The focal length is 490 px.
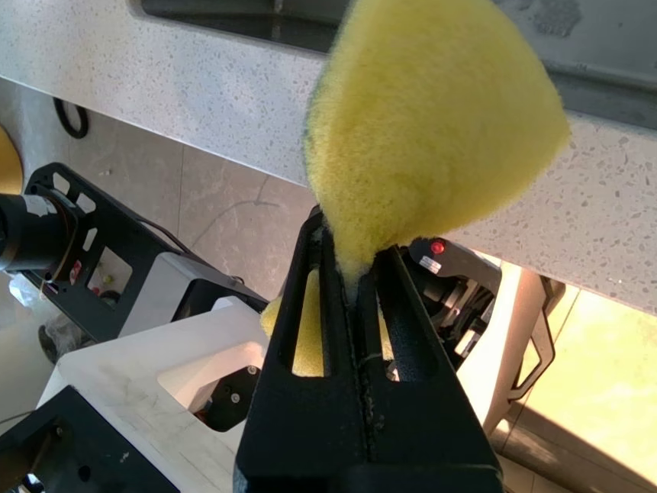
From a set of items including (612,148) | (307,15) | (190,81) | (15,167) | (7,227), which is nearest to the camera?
(612,148)

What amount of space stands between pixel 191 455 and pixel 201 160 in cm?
144.4

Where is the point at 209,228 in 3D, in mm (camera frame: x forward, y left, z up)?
(1668, 410, 60)

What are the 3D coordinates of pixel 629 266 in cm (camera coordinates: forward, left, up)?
(30.6, -18.0, -1.2)

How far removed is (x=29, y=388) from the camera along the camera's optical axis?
1756 millimetres

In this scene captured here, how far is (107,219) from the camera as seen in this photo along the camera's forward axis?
55.7 cm

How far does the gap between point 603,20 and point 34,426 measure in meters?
0.528

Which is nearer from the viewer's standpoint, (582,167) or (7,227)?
(582,167)

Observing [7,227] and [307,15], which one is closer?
[7,227]

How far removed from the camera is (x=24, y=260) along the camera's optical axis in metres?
0.517

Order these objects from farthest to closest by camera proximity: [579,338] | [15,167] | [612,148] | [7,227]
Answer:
[15,167], [579,338], [7,227], [612,148]

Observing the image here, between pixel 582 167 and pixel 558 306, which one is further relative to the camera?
pixel 558 306

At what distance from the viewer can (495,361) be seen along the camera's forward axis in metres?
1.030

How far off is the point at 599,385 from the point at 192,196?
1.305 meters

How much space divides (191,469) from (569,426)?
4.128 feet

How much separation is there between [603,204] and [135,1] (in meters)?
0.410

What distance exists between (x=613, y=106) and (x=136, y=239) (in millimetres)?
468

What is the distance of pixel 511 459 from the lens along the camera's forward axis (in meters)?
1.350

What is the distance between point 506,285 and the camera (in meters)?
0.987

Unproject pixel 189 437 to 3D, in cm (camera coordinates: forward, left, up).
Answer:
(28.0, 8.1, -11.1)

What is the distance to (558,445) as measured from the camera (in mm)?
1289

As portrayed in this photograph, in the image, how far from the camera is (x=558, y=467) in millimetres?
1302

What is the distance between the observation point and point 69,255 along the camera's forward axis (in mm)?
555
